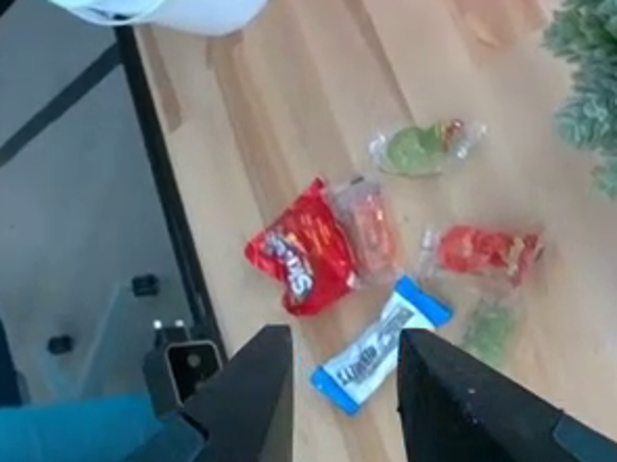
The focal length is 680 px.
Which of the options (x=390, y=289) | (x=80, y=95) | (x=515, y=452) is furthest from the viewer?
(x=80, y=95)

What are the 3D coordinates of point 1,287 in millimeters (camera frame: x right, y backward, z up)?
(-995, -2182, -183)

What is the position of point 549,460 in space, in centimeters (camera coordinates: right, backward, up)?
(2.3, -6.5, -2.2)

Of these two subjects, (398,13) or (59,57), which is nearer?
(398,13)

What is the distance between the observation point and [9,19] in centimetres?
230.2

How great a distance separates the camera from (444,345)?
97 millimetres

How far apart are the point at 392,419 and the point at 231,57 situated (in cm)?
27.2

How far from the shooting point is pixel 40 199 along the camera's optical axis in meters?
2.084

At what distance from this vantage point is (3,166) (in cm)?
224.4

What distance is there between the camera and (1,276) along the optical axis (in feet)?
7.180

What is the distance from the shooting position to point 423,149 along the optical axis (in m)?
0.386

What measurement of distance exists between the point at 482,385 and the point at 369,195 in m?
0.322

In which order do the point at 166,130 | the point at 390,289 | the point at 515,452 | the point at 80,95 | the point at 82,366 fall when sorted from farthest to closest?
the point at 80,95
the point at 82,366
the point at 166,130
the point at 390,289
the point at 515,452

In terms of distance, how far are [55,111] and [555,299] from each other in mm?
1995

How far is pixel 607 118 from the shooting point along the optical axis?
0.757 ft

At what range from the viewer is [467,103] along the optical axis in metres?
0.379

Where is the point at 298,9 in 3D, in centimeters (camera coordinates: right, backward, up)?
(-0.7, -45.6, 14.7)

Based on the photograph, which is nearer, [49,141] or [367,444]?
[367,444]

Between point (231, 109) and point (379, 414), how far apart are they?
0.233m

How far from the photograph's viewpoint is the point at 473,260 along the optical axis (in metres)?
0.363

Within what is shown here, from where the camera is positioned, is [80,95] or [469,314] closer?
[469,314]

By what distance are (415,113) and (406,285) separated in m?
0.100

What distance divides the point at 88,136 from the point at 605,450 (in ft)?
6.646
